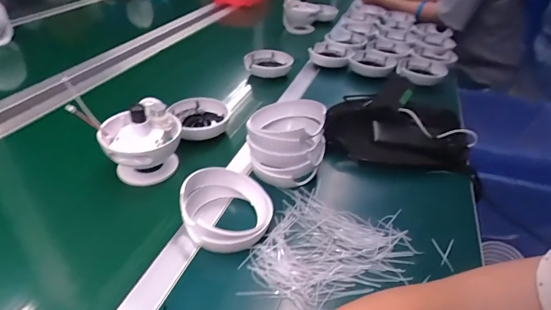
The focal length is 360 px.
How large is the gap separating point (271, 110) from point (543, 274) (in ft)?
1.409

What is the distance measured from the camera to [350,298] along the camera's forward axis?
1.375ft

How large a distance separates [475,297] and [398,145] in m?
0.376

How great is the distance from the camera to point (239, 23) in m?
1.462

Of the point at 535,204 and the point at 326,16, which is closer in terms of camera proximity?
the point at 535,204

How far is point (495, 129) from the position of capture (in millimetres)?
1277

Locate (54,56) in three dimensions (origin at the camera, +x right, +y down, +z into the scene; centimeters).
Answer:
(-116.0, -51.9, 190.1)

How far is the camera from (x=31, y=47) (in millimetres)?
1802

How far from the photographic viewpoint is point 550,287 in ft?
0.795

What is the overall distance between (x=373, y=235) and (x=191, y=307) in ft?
0.830

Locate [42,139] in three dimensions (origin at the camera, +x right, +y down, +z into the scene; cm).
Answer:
(-50.1, -3.4, 77.9)

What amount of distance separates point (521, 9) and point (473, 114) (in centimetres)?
38.5

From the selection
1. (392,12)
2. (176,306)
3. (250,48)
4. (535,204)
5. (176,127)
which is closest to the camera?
(176,306)

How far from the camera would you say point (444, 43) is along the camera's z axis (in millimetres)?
1061

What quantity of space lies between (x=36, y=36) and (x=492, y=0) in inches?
78.67

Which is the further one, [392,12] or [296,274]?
[392,12]

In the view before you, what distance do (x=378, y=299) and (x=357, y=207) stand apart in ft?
0.699

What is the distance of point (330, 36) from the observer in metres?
1.043

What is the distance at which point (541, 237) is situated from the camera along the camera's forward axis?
0.916 meters

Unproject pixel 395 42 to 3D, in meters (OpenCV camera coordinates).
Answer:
(0.351, -0.330, 1.060)

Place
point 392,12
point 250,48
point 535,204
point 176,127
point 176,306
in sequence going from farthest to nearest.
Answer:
point 250,48 → point 392,12 → point 535,204 → point 176,127 → point 176,306

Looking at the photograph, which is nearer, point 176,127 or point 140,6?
point 176,127

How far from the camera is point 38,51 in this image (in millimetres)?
1844
